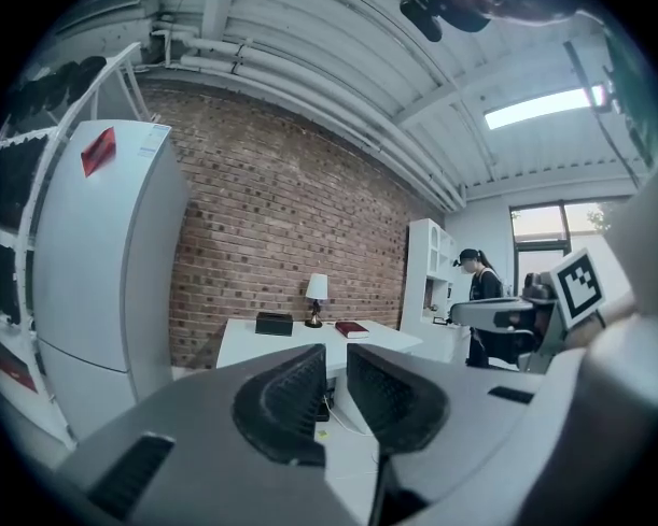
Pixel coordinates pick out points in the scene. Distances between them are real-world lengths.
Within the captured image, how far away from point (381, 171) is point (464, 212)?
1.982 meters

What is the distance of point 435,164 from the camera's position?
6.420 ft

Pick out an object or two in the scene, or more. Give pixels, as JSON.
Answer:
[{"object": "desk", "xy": [269, 349]}]

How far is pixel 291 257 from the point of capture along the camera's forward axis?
118.5 centimetres

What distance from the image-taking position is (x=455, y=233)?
2.530 meters

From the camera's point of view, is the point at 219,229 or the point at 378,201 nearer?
the point at 219,229

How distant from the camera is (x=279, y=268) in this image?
113.7cm

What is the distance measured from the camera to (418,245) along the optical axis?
1.759 m

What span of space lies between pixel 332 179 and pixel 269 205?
63.6 centimetres

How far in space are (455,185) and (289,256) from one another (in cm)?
315.8

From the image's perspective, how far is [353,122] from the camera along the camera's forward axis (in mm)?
1204

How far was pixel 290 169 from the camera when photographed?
1.178m

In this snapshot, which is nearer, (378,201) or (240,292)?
(240,292)

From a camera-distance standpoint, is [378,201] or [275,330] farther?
[378,201]

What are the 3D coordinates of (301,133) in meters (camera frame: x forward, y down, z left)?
(1.219, -1.154, 0.256)

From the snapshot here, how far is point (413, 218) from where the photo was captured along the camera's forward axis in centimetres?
203.2

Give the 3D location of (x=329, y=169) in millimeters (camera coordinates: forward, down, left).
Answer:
(1361, -855, 4)

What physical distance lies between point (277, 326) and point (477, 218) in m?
3.391
